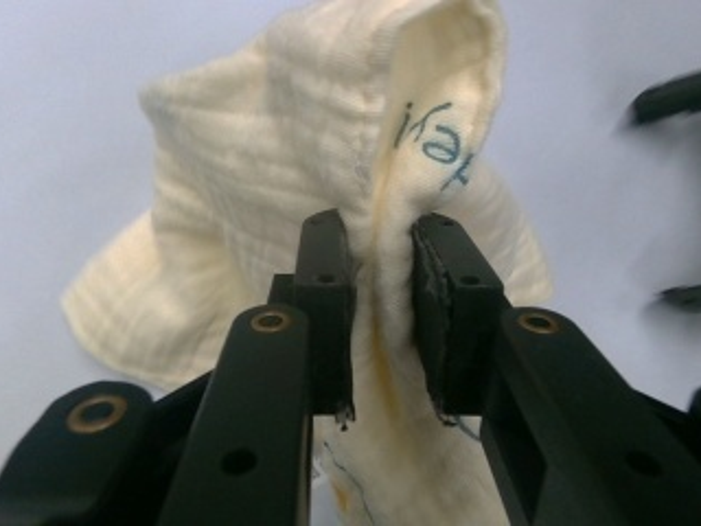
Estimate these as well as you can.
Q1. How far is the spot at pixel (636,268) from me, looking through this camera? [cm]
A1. 23.2 cm.

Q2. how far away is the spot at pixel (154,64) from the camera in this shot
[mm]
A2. 218 mm.

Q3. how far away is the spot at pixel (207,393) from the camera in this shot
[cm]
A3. 6.1 cm.

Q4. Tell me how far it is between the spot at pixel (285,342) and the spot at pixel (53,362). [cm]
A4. 15.6 cm.

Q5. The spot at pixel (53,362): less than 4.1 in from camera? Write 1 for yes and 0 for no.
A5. 0

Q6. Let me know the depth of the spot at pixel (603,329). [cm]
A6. 22.2 cm.

